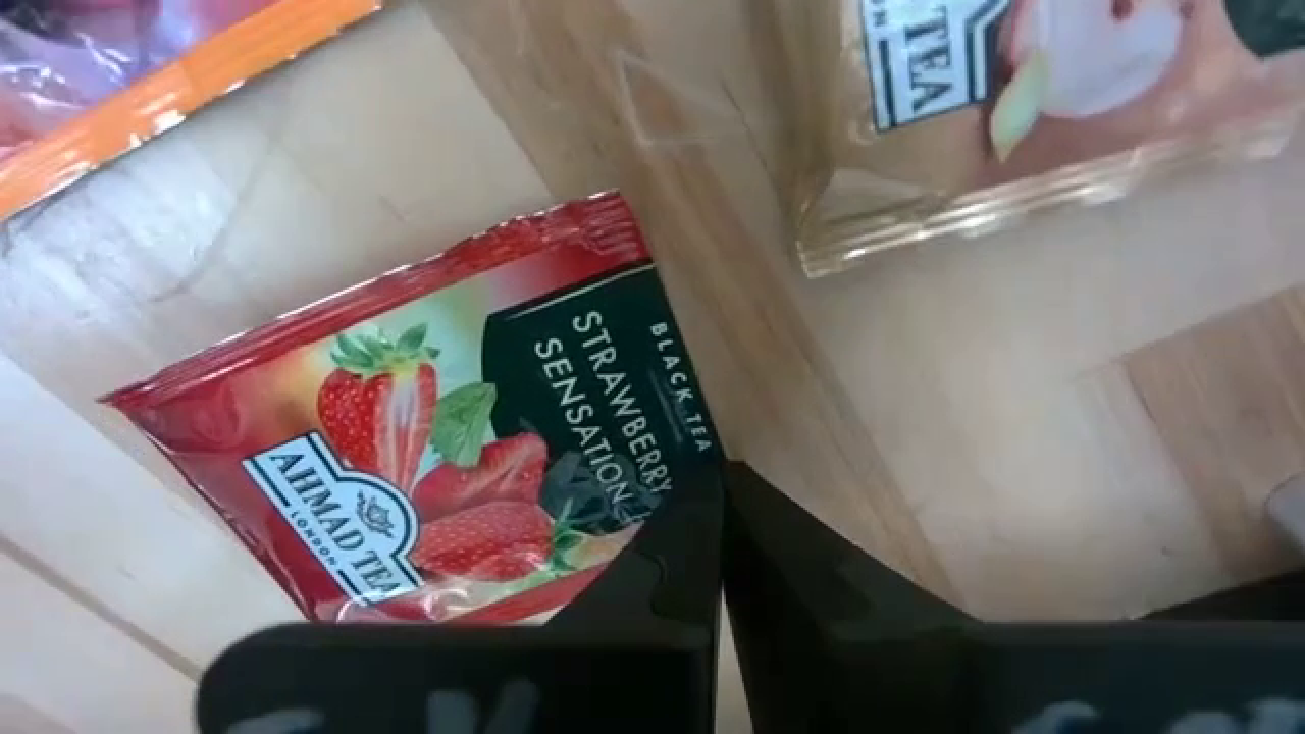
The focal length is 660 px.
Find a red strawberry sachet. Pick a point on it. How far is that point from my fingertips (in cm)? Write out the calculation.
Where the fingertips would meet: pixel (717, 484), depth ≈ 10.9 cm
Red strawberry sachet: pixel (437, 437), depth ≈ 9.5 cm
Ahead = object depth - fingertip depth = 9.5 - 10.9 = -1.4 cm
Right of the fingertips ≈ -4.2 cm
Down from the fingertips ≈ -0.9 cm
Distance = sqrt(ahead^2 + right^2 + down^2) = sqrt((-1.4)^2 + (-4.2)^2 + (-0.9)^2) = 4.5 cm
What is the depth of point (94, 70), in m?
0.076
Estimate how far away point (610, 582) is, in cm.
6.6
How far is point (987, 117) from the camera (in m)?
0.076
